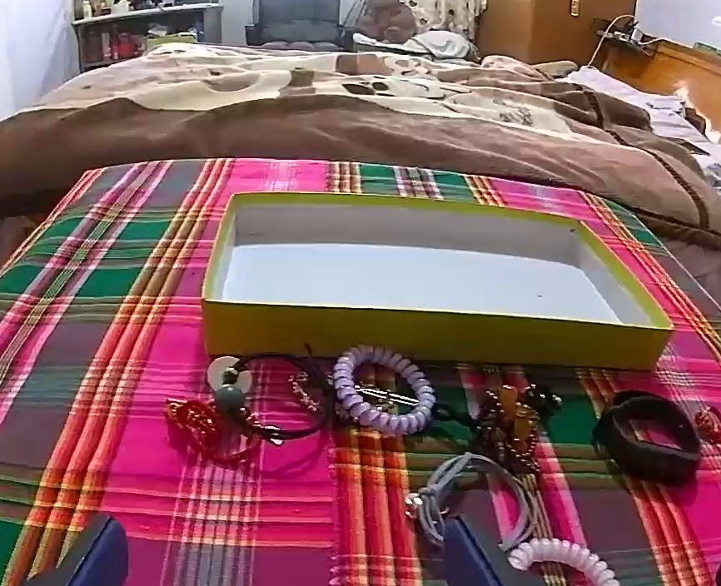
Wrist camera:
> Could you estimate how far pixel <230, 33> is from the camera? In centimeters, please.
I'd estimate 269.2 cm.
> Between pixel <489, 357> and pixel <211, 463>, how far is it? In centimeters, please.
Roughly 15.8 cm in a straight line.
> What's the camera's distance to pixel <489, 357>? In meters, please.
Roughly 0.276 m.
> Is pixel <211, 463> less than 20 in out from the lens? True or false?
True.
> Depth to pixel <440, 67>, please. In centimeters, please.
Approximately 149.4 cm.
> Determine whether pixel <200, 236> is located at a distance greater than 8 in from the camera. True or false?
True.
